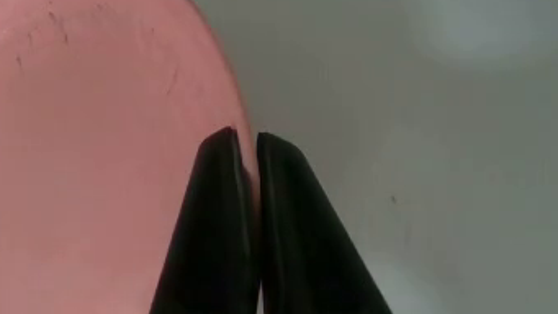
(1) Check: pixel (472, 151) nearer than 40 cm to camera?
Solution: yes
(2) For this image, determine the depth of pixel (89, 110).
Solution: 15.0 cm
(3) Tell me: pixel (545, 277) or pixel (139, 15), which is nearer the camera?
Solution: pixel (139, 15)
(4) Estimate how far from the lens pixel (41, 130) is.
Solution: 15.5 cm
